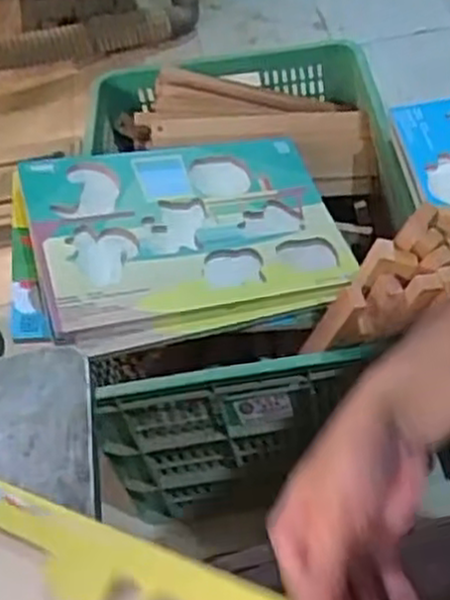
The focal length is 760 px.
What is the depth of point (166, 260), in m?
0.87
